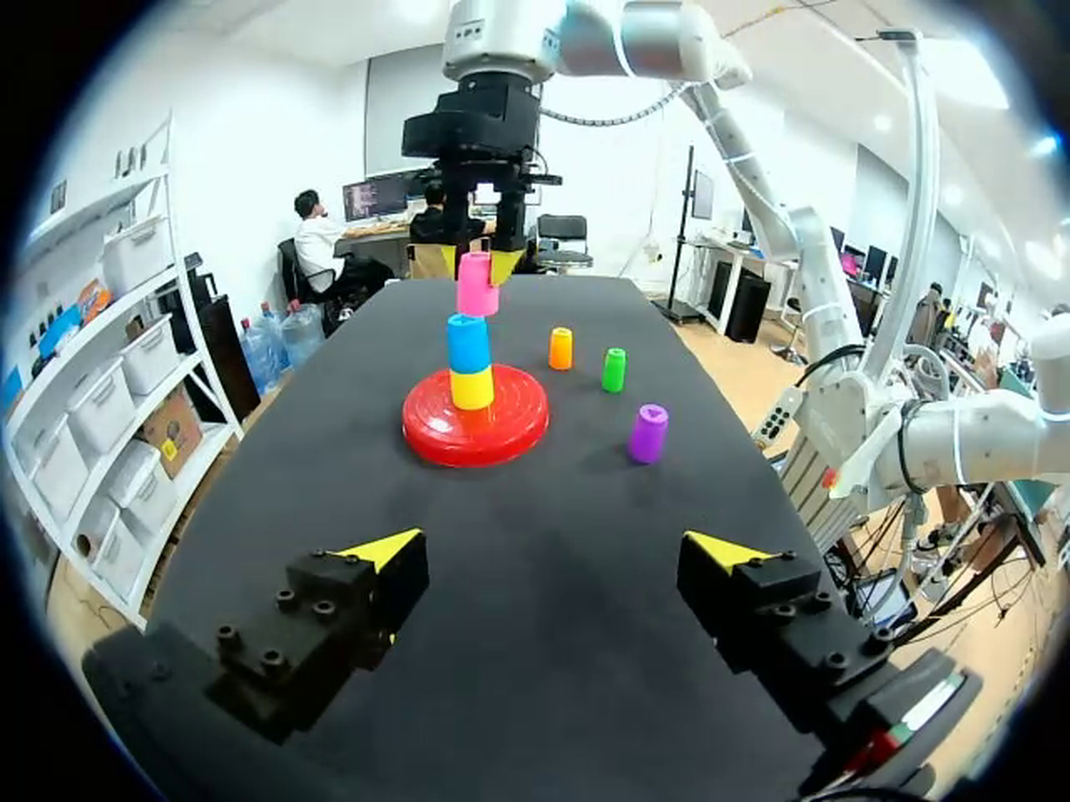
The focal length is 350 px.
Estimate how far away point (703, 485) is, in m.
0.333
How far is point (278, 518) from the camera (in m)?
0.261
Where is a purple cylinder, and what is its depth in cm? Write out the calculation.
Position in the image: (647, 433)
Edge pixels: (641, 464), (654, 405)
Size in the image = sqrt((654 - 641)**2 + (464 - 405)**2) = 60 px
Physical size ~ 6.3 cm
Depth = focal length * physical size / size in the image = 350 * 6.3 / 60 = 36.8 cm
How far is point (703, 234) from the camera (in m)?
2.654
